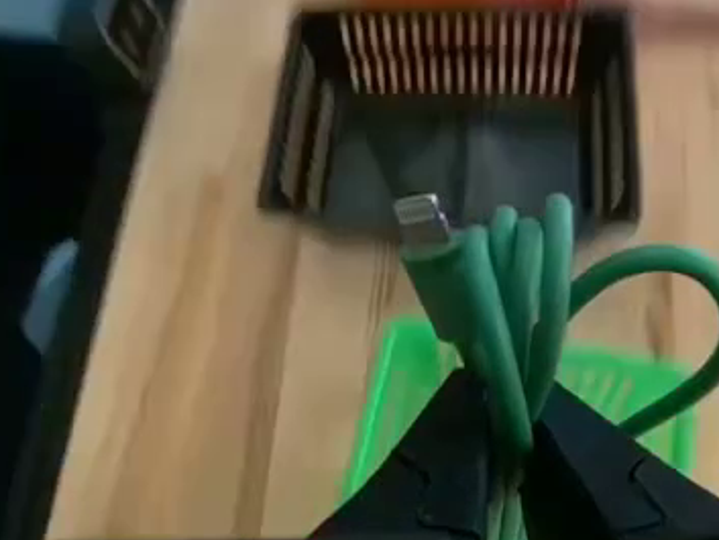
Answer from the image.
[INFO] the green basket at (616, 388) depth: 0.27m
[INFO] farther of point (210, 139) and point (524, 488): point (210, 139)
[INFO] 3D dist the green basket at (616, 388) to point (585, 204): 0.09m
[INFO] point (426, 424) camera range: 0.08m
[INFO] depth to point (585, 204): 0.30m
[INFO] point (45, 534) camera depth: 0.31m
